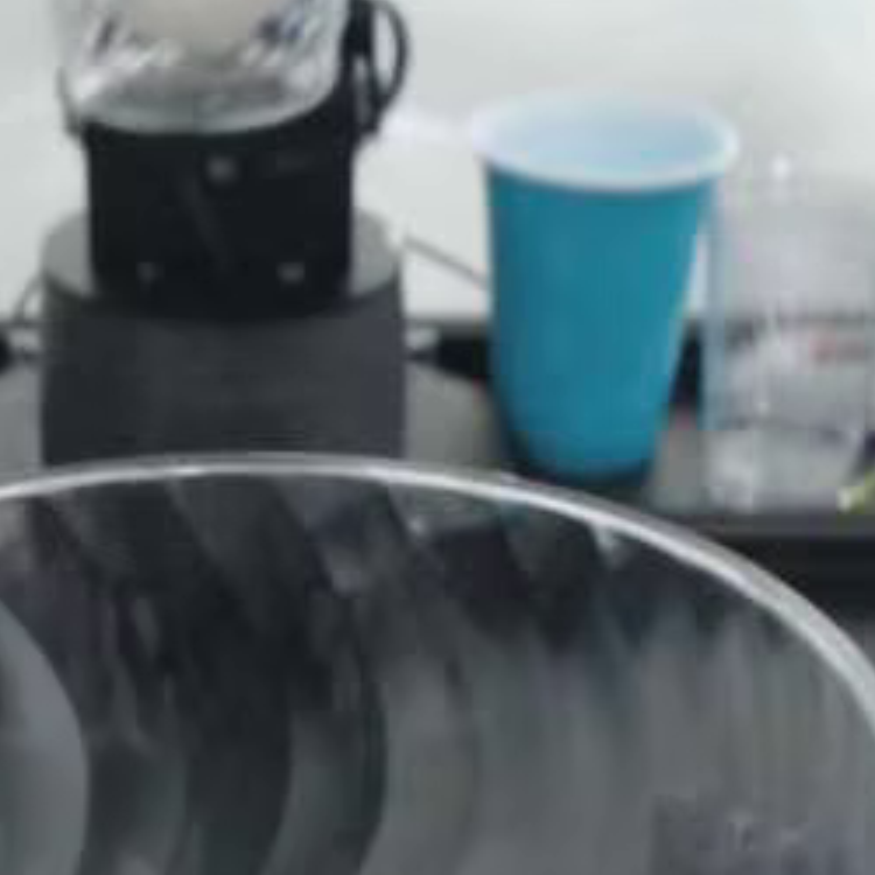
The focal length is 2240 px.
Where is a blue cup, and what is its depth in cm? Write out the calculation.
Position in the image: (600, 180)
Endpoints: (607, 99), (607, 474)
Span in the image = 474 − 99 = 375 px
Real span ≈ 13.7 cm
Depth = focal length × real span / span in the image = 2240 × 13.7 / 375 = 81.8 cm
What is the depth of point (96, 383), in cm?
70.7
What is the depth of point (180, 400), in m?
0.692
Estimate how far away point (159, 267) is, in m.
0.694
